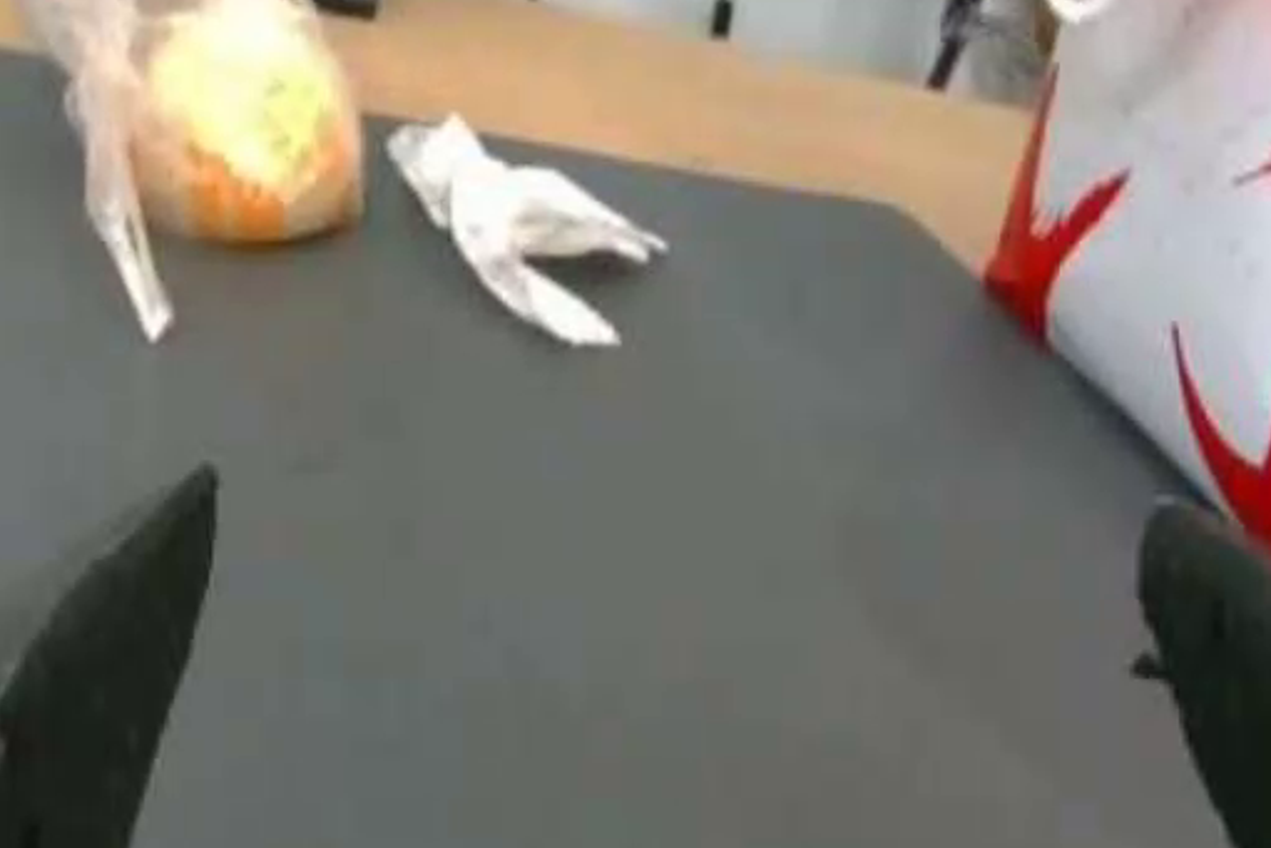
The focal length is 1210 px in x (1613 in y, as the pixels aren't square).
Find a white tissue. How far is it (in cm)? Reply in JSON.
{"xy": [511, 220], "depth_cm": 40.0}
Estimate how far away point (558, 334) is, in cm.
39.4
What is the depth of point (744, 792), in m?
0.26
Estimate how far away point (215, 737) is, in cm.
22.7
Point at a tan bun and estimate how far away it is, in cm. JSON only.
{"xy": [247, 120], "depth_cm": 36.4}
